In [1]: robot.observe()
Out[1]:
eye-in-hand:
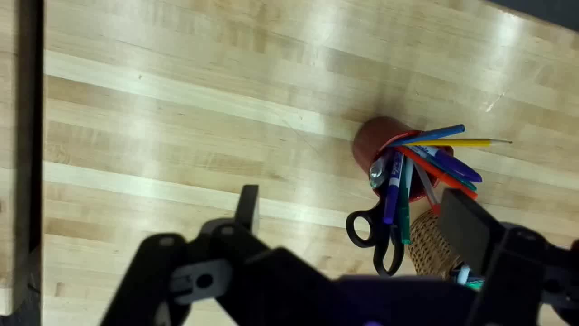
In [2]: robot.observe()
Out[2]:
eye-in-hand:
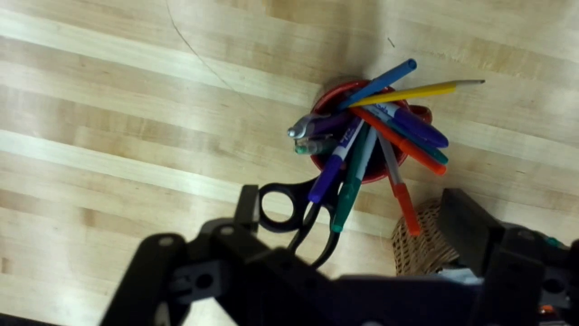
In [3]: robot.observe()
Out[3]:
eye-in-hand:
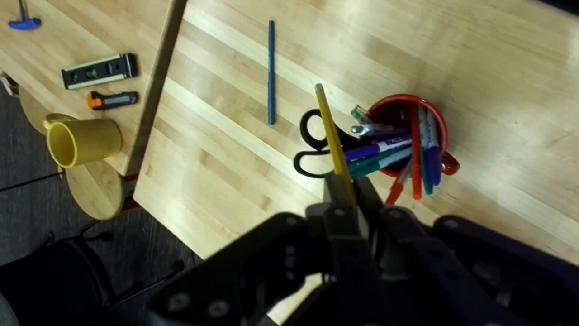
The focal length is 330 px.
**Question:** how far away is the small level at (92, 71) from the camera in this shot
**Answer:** It's roughly 25.7in from the lens.

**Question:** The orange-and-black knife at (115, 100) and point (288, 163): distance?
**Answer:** 14.9in

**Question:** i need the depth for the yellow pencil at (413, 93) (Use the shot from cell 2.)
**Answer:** The yellow pencil at (413, 93) sits about 9.8in away.

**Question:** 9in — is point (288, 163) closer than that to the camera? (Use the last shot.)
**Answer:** no

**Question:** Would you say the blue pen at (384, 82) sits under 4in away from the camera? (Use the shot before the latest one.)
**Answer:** no

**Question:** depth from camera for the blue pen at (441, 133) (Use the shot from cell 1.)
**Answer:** The camera is 13.0in from the blue pen at (441, 133).

